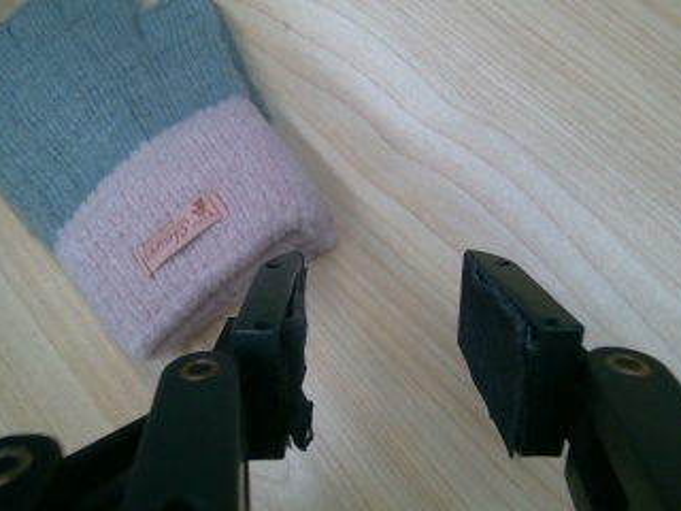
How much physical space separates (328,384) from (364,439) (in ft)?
0.07

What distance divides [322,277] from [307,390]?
4.0 cm

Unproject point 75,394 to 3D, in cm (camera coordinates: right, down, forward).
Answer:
(-9.8, 5.2, 17.1)

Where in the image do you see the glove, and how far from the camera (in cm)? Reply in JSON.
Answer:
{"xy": [105, 137], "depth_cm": 17.3}

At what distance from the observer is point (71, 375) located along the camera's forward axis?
0.17 m

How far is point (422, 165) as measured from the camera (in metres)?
0.17

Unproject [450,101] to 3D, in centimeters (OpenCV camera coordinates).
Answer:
(4.2, -5.9, 17.6)

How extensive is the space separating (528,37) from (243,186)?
0.412 feet

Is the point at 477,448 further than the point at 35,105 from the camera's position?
No

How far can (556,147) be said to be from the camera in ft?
0.55

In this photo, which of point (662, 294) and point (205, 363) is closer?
point (205, 363)

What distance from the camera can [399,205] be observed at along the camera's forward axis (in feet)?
0.56

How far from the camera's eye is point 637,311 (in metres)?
0.16

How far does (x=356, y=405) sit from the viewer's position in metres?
0.16

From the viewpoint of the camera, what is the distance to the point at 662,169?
0.16m

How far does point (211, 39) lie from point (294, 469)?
0.16 meters

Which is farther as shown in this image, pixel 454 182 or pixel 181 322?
pixel 454 182

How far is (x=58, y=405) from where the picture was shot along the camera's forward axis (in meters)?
0.17
